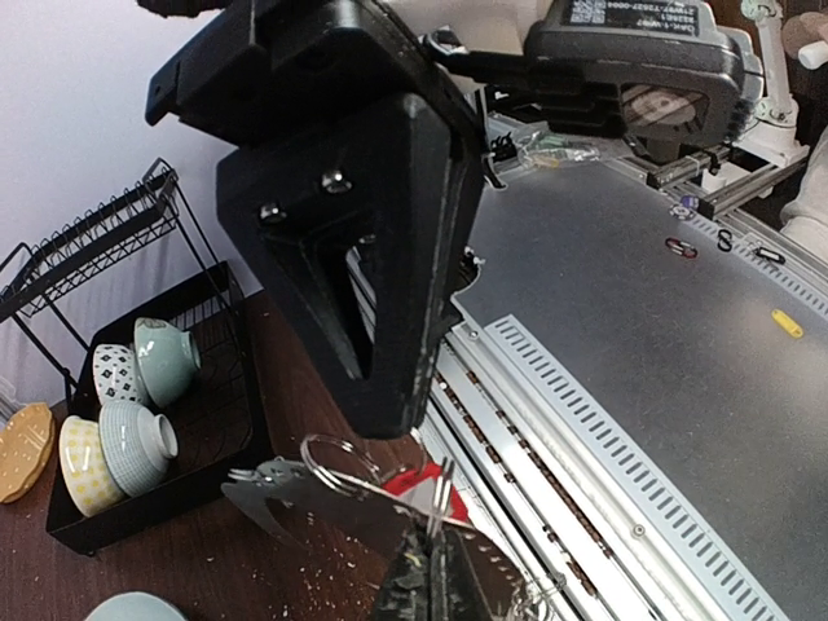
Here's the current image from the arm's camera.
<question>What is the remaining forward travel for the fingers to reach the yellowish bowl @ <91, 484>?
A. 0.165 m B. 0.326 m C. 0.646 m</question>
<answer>A</answer>
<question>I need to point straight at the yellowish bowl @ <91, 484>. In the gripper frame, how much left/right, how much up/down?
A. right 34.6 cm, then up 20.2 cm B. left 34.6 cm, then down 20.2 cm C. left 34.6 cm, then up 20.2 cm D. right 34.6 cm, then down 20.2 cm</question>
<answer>B</answer>
